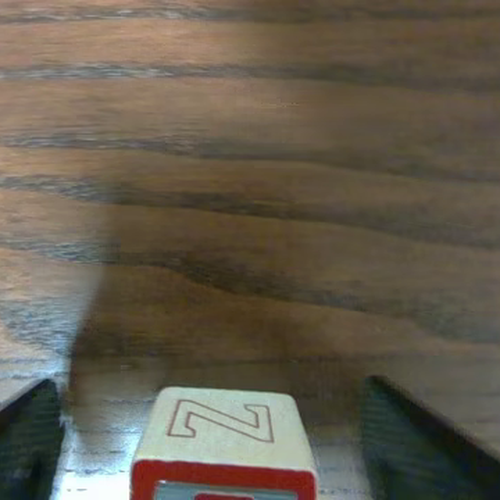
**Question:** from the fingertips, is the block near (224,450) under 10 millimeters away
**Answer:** no

